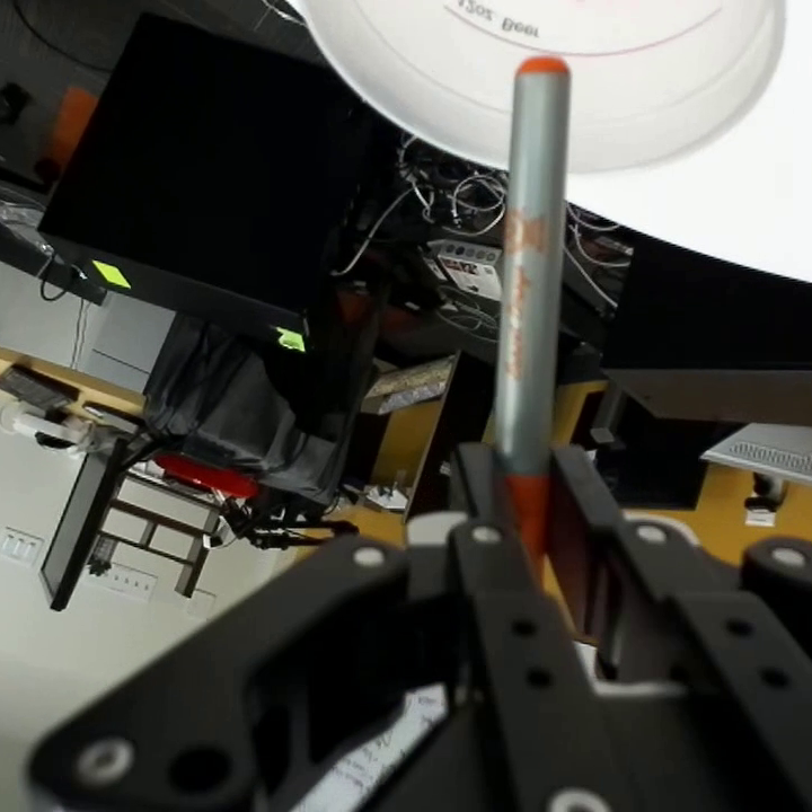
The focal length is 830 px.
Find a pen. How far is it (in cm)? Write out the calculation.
Position in the image: (532, 272)
Endpoints: (501, 314), (558, 318)
Apparent size = sqrt((558 - 501)^2 + (318 - 314)^2) = 57 px
Actual size ≈ 1.1 cm
Depth = focal length * actual size / apparent size = 830 * 1.1 / 57 = 16.0 cm
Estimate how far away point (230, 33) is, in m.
1.791
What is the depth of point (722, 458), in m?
1.768
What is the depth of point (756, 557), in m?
0.121
